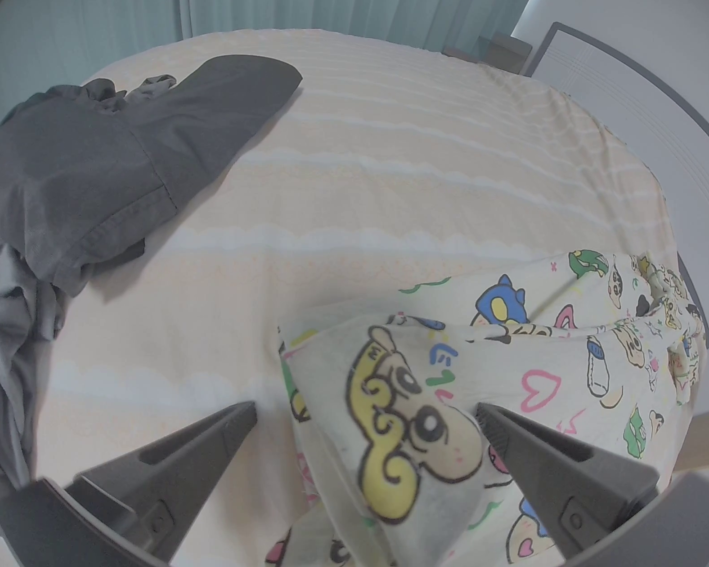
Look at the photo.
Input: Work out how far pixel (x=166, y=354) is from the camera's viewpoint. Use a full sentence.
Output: The depth of pixel (x=166, y=354) is 8cm.
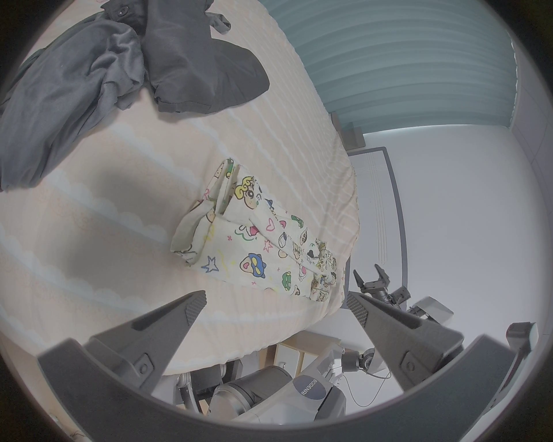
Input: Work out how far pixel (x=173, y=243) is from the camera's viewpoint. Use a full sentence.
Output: The depth of pixel (x=173, y=243) is 14cm.
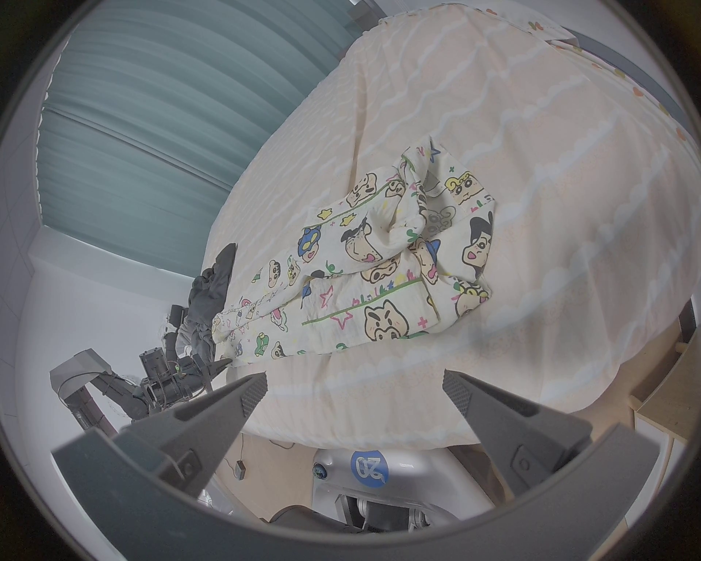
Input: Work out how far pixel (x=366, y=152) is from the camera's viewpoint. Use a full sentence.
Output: The depth of pixel (x=366, y=152) is 28cm.
